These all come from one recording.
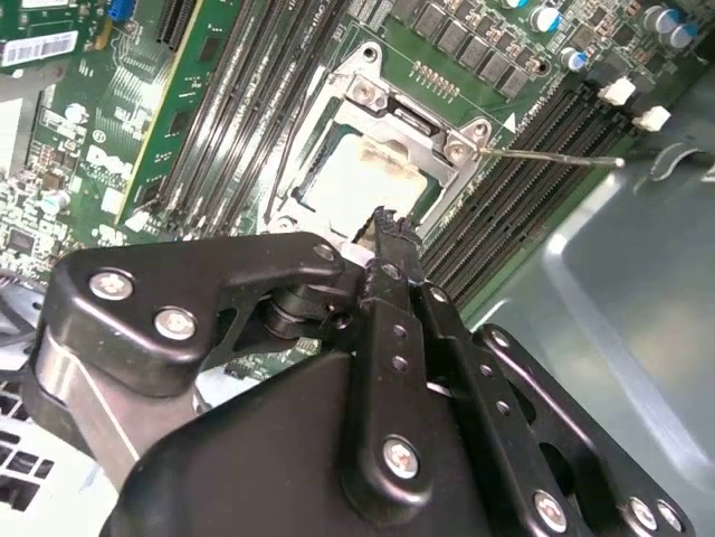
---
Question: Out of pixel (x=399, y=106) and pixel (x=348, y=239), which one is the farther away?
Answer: Between pixel (x=399, y=106) and pixel (x=348, y=239), the greater distance from the camera belongs to pixel (x=348, y=239).

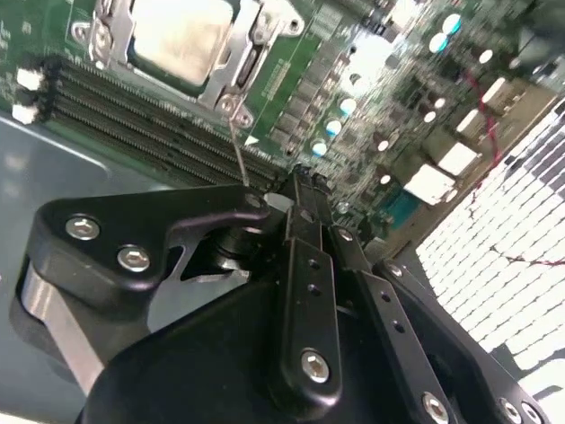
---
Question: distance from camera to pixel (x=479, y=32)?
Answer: Relative to the camera, pixel (x=479, y=32) sits at a depth of 17.6cm.

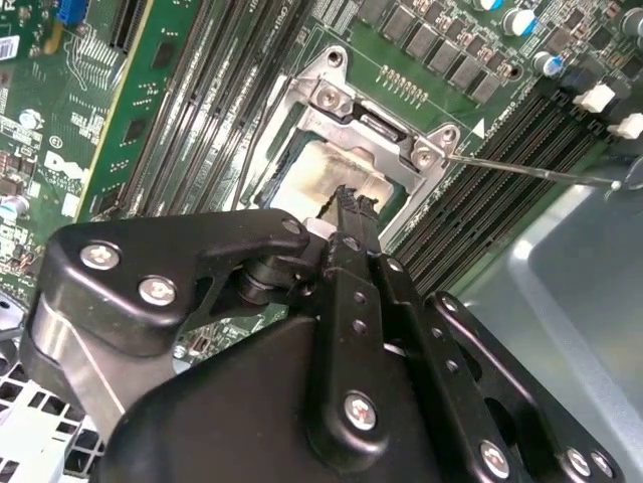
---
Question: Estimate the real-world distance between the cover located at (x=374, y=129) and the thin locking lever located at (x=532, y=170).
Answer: A straight line from the cover located at (x=374, y=129) to the thin locking lever located at (x=532, y=170) would be 7.2cm long.

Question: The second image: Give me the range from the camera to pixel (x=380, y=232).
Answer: The scene depth at pixel (x=380, y=232) is 22.9cm.

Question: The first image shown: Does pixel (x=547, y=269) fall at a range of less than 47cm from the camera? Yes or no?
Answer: Yes

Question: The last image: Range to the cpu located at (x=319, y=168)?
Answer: The z-distance from the camera to the cpu located at (x=319, y=168) is 16.5cm.

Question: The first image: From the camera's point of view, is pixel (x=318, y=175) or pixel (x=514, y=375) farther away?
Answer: For pixel (x=514, y=375) versus pixel (x=318, y=175), the deeper object is pixel (x=318, y=175).

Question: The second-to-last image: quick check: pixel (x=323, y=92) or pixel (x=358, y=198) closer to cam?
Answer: In the depth comparison of pixel (x=323, y=92) and pixel (x=358, y=198), the closer one is pixel (x=323, y=92).

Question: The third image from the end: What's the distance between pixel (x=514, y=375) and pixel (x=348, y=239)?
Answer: From pixel (x=514, y=375) to pixel (x=348, y=239) it is 11.7cm.

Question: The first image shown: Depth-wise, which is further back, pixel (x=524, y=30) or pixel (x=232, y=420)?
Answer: Of the two, pixel (x=524, y=30) and pixel (x=232, y=420), the farther is pixel (x=524, y=30).

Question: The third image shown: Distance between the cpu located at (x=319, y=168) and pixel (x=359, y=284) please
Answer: The real-world distance between the cpu located at (x=319, y=168) and pixel (x=359, y=284) is approximately 7.8cm.

